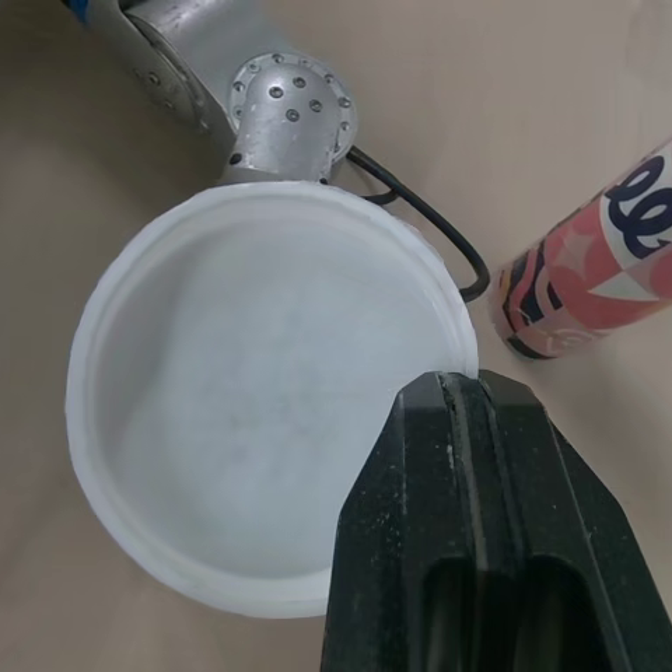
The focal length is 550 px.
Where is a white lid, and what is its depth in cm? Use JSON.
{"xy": [227, 420], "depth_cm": 11.6}
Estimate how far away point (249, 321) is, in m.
0.12
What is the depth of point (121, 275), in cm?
10.1
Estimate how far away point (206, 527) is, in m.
0.11
